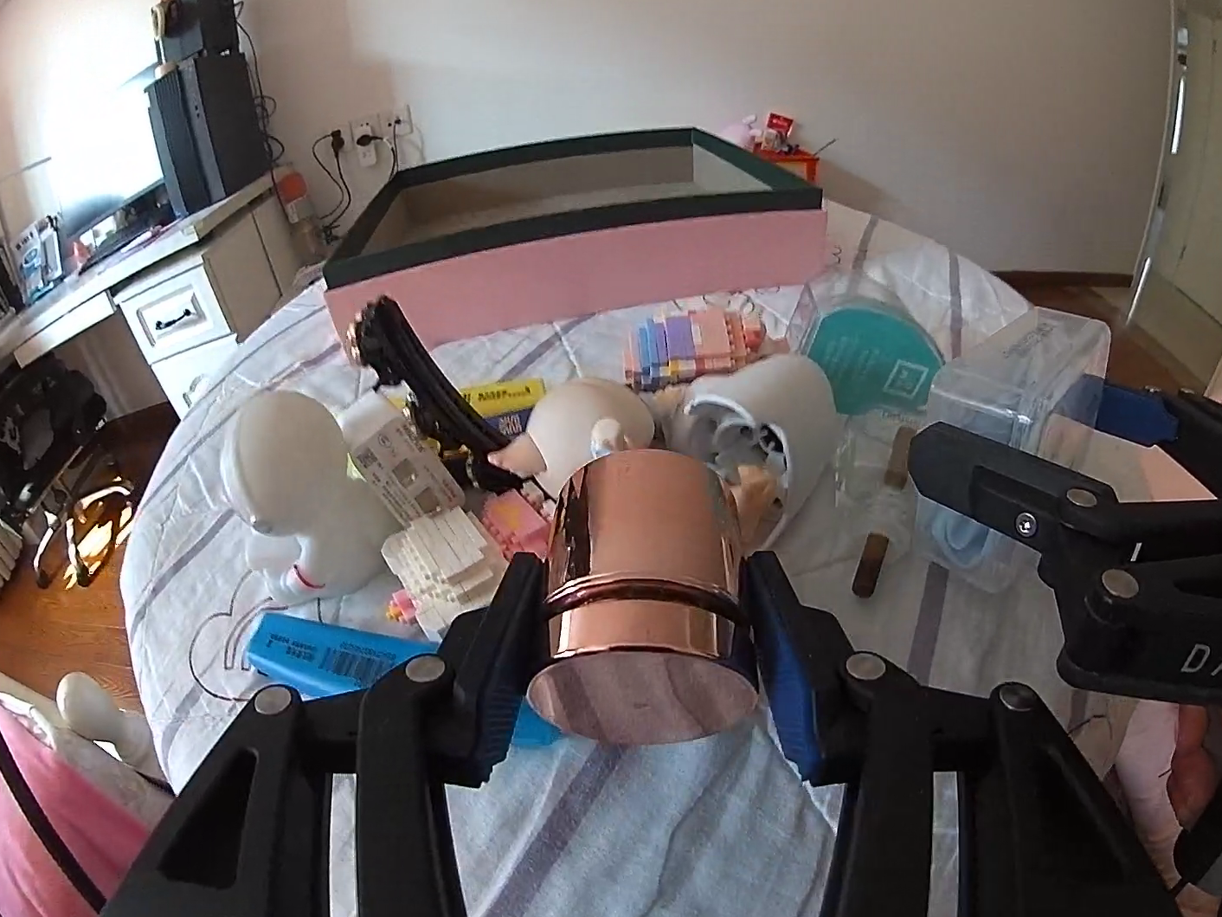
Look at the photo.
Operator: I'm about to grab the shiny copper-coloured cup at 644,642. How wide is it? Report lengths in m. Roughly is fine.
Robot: 0.04 m
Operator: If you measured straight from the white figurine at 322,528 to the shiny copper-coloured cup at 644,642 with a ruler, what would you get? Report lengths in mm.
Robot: 113 mm
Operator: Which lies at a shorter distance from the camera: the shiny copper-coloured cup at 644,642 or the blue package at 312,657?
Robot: the shiny copper-coloured cup
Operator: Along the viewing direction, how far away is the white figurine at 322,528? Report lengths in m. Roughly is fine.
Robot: 0.14 m
